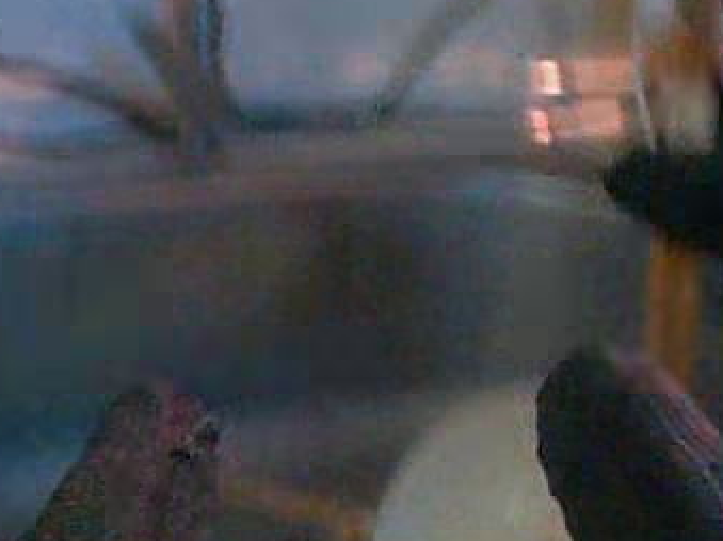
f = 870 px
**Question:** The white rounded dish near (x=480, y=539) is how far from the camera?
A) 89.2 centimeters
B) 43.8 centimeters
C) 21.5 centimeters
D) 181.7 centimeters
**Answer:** B) 43.8 centimeters

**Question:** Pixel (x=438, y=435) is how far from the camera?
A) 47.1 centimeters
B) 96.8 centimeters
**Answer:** A) 47.1 centimeters

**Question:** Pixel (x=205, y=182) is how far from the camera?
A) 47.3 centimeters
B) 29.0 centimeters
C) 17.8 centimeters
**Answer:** A) 47.3 centimeters

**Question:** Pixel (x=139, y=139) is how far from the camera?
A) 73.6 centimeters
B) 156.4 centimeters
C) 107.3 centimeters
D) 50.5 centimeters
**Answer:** D) 50.5 centimeters

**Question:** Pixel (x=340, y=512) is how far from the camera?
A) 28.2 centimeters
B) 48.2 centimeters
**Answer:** B) 48.2 centimeters

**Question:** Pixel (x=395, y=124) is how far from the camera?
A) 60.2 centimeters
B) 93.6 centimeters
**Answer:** A) 60.2 centimeters

